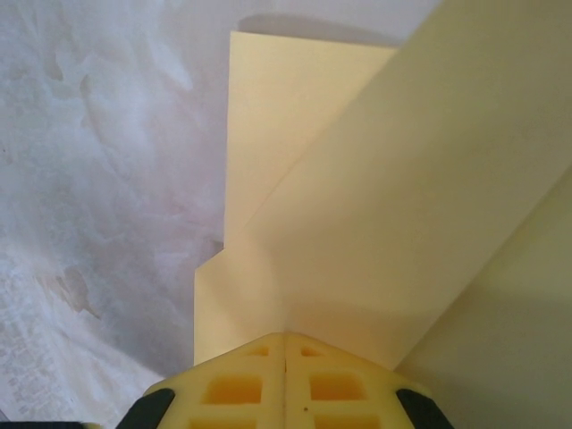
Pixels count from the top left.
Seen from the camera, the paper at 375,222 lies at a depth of 67 mm.
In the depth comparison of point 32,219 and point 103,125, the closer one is point 103,125.
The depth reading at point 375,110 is 61 mm.
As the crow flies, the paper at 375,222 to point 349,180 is 10 mm.
